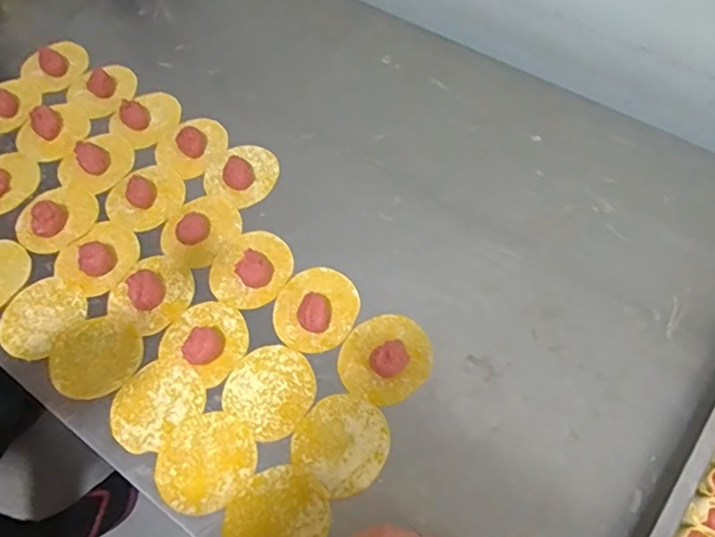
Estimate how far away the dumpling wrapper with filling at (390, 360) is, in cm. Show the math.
Edges: (337, 360), (432, 360)
True size ≈ 8.7 cm
Size in the image = 432 - 337 = 95 px
Focal length ≈ 570 px
Depth = focal length · true size / size in the image = 570 · 8.7 / 95 = 52.2 cm
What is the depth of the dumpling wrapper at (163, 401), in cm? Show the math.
Edges: (114, 440), (194, 370)
True size ≈ 9.7 cm
Size in the image = √((194 - 114)² + (440 - 370)²) = 106 px
Depth = focal length · true size / size in the image = 570 · 9.7 / 106 = 52.2 cm
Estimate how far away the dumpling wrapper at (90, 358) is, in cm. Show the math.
Edges: (48, 357), (143, 357)
True size ≈ 9.1 cm
Size in the image = 143 - 48 = 95 px
Depth = focal length · true size / size in the image = 570 · 9.1 / 95 = 54.6 cm
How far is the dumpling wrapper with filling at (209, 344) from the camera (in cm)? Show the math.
Edges: (240, 313), (200, 381)
True size ≈ 7.5 cm
Size in the image = √((240 - 200)² + (381 - 313)²) = 79 px
Depth = focal length · true size / size in the image = 570 · 7.5 / 79 = 54.1 cm
